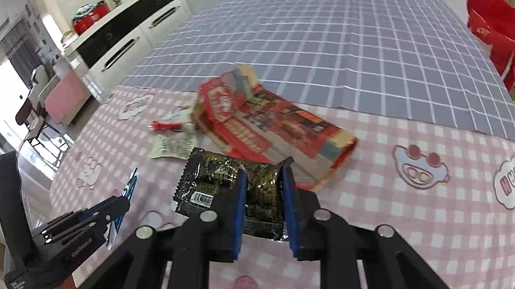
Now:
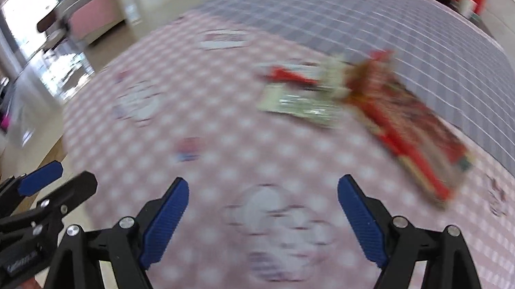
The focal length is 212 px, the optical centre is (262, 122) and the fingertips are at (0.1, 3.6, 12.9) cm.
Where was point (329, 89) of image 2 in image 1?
[185, 127]
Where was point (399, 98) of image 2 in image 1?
[255, 109]
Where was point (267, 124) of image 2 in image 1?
[154, 167]
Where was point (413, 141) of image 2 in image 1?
[261, 147]
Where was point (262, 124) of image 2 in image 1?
[151, 169]
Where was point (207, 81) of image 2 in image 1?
[123, 145]
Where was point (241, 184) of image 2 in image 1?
[140, 214]
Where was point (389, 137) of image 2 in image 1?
[235, 152]
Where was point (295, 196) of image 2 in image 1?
[167, 216]
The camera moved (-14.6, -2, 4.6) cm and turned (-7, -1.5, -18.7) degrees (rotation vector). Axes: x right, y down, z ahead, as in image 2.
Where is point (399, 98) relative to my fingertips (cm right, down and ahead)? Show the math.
Match in image 1: (255, 109)
Lens distortion: too large to triangulate
Depth ≈ 20.1 cm
Right of the camera ≈ 15.4 cm
Down from the camera ≈ -2.7 cm
Offset = (right, down, depth) − fingertips = (15.4, -2.7, 20.1) − (0.1, 3.6, 12.9) = (15.3, -6.3, 7.2) cm
Between the fingers? no
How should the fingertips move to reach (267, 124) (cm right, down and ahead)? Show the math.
Match in image 1: (154, 167)
Lens distortion: too large to triangulate
Depth ≈ 20.4 cm
Right of the camera = (x − centre x) × depth / focal length = (267 − 262) × 20.4 / 212 = 0.5 cm
Down from the camera = (y − centre y) × depth / focal length = (124 − 122) × 20.4 / 212 = 0.2 cm
Offset = (right, down, depth) − fingertips = (0.5, 0.2, 20.4) − (0.1, 3.6, 12.9) = (0.4, -3.4, 7.5) cm
Between the fingers? no
